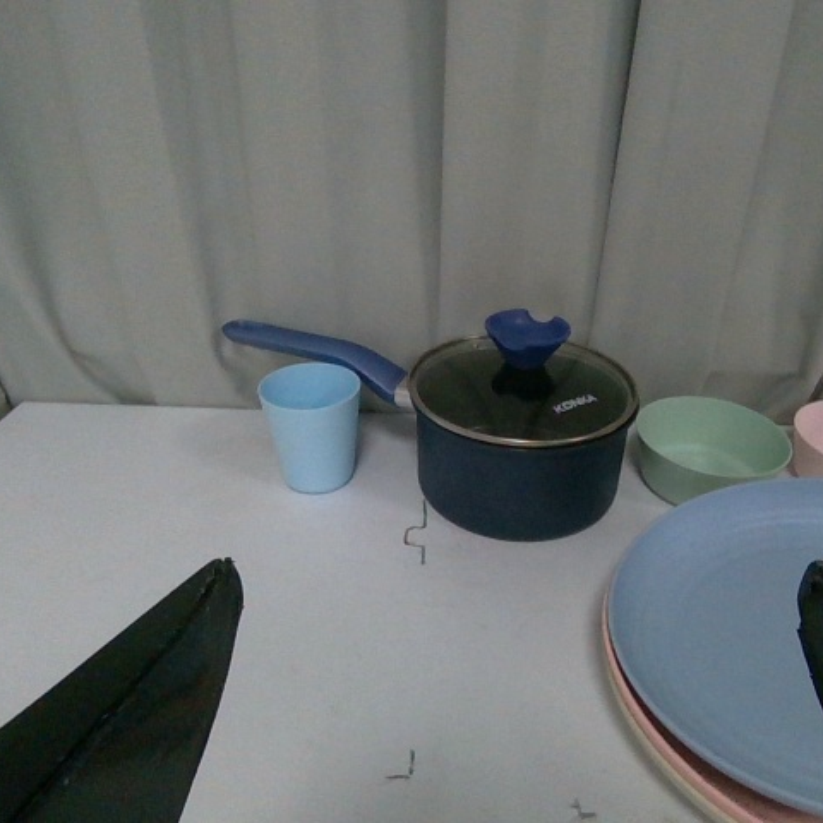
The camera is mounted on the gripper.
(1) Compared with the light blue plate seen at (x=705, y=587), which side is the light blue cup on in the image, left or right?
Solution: Left.
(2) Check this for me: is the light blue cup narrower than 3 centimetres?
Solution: No.
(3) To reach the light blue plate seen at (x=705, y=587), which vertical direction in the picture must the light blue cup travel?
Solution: Down.
